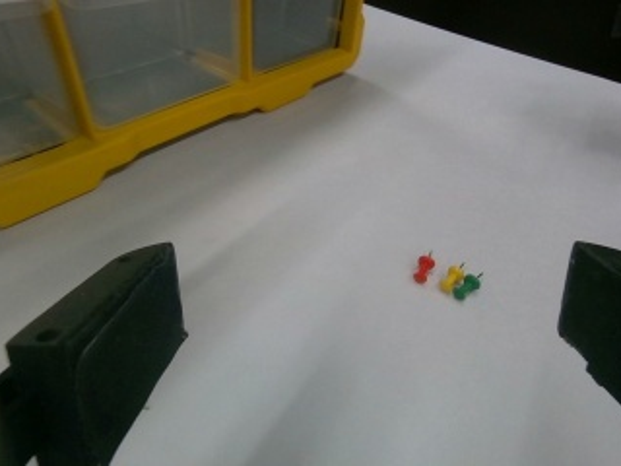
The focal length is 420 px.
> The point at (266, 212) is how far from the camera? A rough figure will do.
About 242 millimeters.
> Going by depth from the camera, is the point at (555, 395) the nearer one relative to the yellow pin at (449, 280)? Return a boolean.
True
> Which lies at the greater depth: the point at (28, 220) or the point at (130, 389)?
The point at (28, 220).
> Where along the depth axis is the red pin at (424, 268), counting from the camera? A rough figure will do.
About 215 millimeters.
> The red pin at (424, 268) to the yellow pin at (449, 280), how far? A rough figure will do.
About 14 millimeters.
